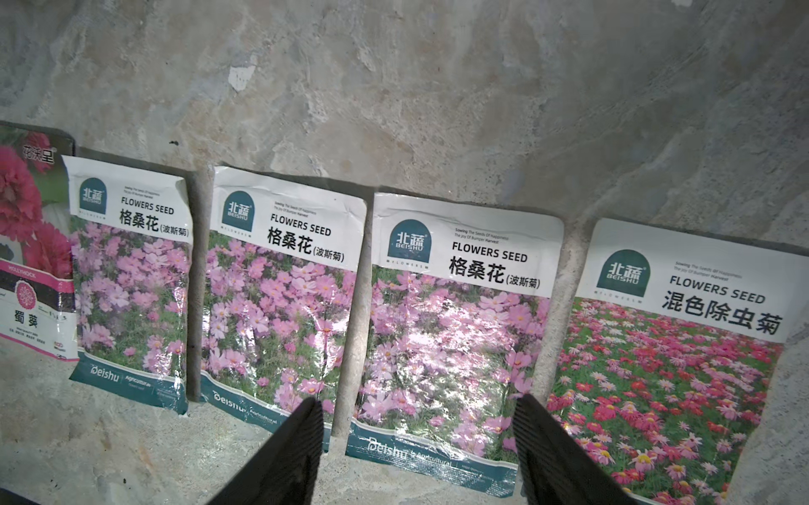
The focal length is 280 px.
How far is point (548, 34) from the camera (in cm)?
15.0
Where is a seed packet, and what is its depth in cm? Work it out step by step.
Location: (464, 261)
Endpoints: (432, 475), (470, 205)
Span in the image = √((470 − 432)² + (475 − 205)²) = 273 px
Physical span ≈ 17.6 cm
Depth = focal length × physical span / span in the image = 280 × 17.6 / 273 = 18.1 cm
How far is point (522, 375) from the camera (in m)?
0.178
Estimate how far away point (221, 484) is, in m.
0.238
